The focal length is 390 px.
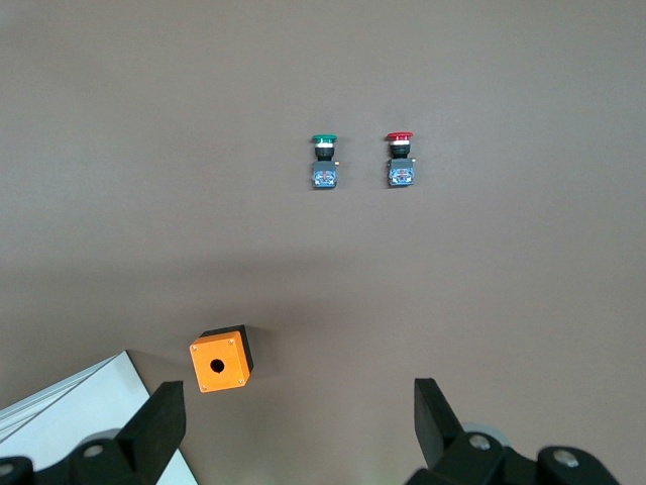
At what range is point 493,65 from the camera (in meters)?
0.576

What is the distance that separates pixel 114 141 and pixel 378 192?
0.427 metres

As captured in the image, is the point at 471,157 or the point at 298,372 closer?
the point at 471,157

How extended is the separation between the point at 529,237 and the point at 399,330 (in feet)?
0.826

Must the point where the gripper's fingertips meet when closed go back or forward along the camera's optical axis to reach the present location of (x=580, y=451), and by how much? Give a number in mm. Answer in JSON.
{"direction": "back", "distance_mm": 67}

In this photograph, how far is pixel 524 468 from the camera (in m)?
0.100

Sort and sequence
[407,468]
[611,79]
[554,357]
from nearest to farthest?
[611,79] → [554,357] → [407,468]

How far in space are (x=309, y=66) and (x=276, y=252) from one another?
291mm

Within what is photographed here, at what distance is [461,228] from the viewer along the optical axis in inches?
24.07

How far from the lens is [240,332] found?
24.78 inches

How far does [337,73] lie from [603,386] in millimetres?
659

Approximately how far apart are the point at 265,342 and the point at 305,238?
0.611 ft

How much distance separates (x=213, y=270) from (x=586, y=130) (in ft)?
2.026

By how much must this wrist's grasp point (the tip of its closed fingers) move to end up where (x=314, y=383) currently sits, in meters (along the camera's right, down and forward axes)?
(-0.008, 0.175, 0.494)

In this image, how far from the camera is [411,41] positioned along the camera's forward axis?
0.577 m

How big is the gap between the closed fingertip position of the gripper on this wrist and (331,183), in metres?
0.448

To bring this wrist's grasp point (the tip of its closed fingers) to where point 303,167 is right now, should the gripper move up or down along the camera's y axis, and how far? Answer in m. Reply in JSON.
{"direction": "up", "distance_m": 0.180}

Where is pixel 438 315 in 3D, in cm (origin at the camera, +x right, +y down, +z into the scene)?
(18.3, 11.6, 63.2)

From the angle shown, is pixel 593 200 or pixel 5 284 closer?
pixel 593 200

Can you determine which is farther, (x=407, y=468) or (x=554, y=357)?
(x=407, y=468)

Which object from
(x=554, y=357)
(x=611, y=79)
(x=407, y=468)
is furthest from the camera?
(x=407, y=468)

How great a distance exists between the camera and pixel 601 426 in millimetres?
644

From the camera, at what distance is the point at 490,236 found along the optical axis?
61.1cm

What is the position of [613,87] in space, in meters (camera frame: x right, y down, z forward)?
(0.425, -0.231, 0.571)

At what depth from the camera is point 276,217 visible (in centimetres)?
62.4

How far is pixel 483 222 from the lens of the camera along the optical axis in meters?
0.608

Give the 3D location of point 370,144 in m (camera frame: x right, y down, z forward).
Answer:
(0.070, -0.152, 0.601)
